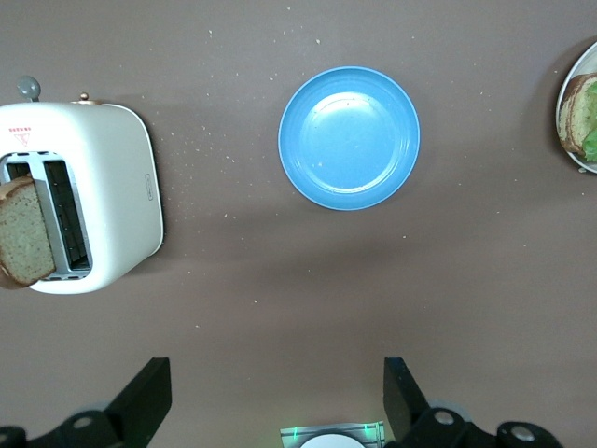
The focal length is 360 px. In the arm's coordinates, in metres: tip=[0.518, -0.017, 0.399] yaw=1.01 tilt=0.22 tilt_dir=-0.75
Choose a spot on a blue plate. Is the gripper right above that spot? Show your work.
Blue plate: at (349, 135)
Going straight down, the gripper lands at: (305, 189)
Error right in the image ≈ 0.064 m
Error up in the image ≈ 0.075 m
Image right, in the arm's axes = (cos(yaw), sin(yaw)) = (cos(1.01), sin(1.01)) = (0.532, 0.847)
Image up, in the arm's axes = (-sin(yaw), cos(yaw)) = (-0.847, 0.532)
Move = error right × image right + error up × image up = 0.064 × (0.532, 0.847) + 0.075 × (-0.847, 0.532) = (-0.029, 0.094) m
New position = tip + move = (0.518, -0.017) + (-0.029, 0.094) = (0.489, 0.077) m
Length of the move = √((-0.029)² + 0.094²) = 0.098 m
Lined up (within 0.02 m)? 0.098 ≥ 0.02, so no
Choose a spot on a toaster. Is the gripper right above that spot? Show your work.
Toaster: at (84, 149)
Going straight down, the gripper lands at: (305, 189)
Error right in the image ≈ -0.235 m
Error up in the image ≈ 0.075 m
Image right, in the arm's axes = (cos(yaw), sin(yaw)) = (cos(1.01), sin(1.01)) = (0.532, 0.847)
Image up, in the arm's axes = (-sin(yaw), cos(yaw)) = (-0.847, 0.532)
Move = error right × image right + error up × image up = -0.235 × (0.532, 0.847) + 0.075 × (-0.847, 0.532) = (-0.189, -0.159) m
New position = tip + move = (0.518, -0.017) + (-0.189, -0.159) = (0.329, -0.176) m
Length of the move = √((-0.189)² + (-0.159)²) = 0.247 m
Lined up (within 0.02 m)? 0.247 ≥ 0.02, so no
